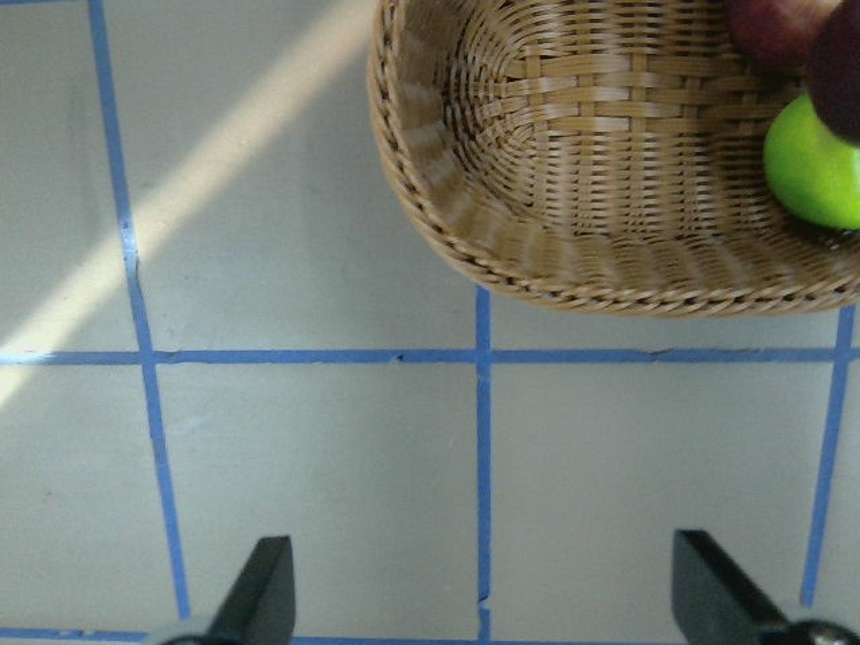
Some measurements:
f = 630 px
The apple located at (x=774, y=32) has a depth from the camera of 12.5 inches.
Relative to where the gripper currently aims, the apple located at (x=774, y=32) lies 6.4 inches right and 7.4 inches up.
